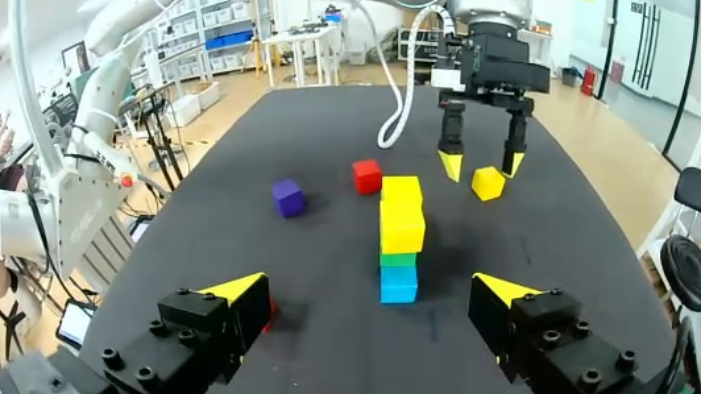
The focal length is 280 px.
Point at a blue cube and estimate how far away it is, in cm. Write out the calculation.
Pixel: (399, 282)
Endpoints: (381, 285), (417, 285)
Span in pixels = 417 − 381 = 36 px
Actual span ≈ 3.0 cm
Distance = focal length × actual span ÷ span in pixels = 280 × 3.0 ÷ 36 = 23.3 cm
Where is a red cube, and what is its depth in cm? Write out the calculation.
Pixel: (366, 170)
Endpoints: (365, 161), (370, 192)
Span in pixels = √((370 − 365)² + (192 − 161)²) = 31 px
Actual span ≈ 4.1 cm
Distance = focal length × actual span ÷ span in pixels = 280 × 4.1 ÷ 31 = 37.0 cm
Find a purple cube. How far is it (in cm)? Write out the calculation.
Pixel: (287, 195)
Endpoints: (283, 180), (295, 215)
Span in pixels = √((295 − 283)² + (215 − 180)²) = 37 px
Actual span ≈ 4.5 cm
Distance = focal length × actual span ÷ span in pixels = 280 × 4.5 ÷ 37 = 34.1 cm
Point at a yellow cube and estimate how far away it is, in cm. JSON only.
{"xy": [486, 183], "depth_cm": 33.6}
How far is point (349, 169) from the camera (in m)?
0.404
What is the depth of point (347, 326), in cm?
21.5
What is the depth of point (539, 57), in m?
3.798
